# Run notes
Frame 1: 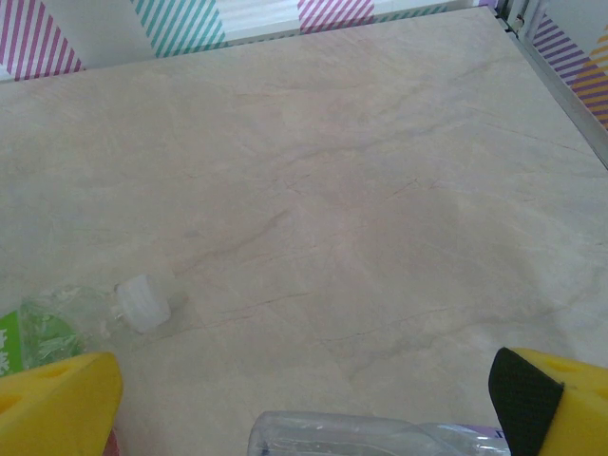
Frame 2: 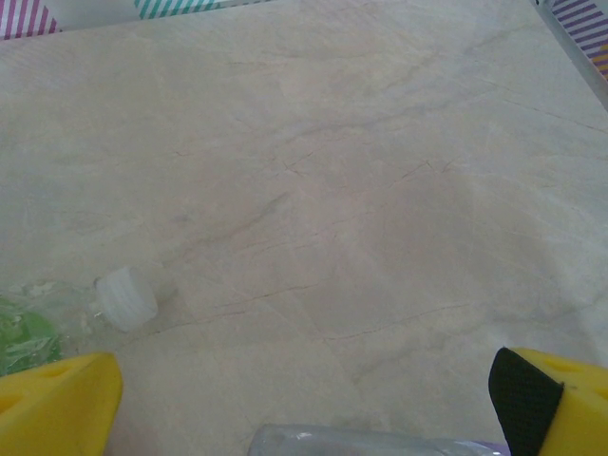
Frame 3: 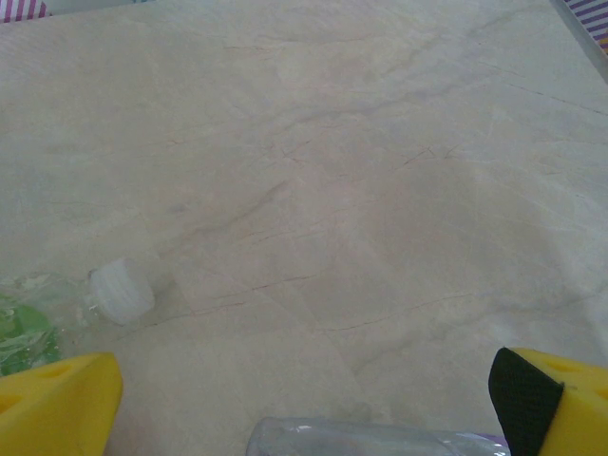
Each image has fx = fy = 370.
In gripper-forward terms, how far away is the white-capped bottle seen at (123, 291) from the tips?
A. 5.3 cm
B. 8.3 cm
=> B
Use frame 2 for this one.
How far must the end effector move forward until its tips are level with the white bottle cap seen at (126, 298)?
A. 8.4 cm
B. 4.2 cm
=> A
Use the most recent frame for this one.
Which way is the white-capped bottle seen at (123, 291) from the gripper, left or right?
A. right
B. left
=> B
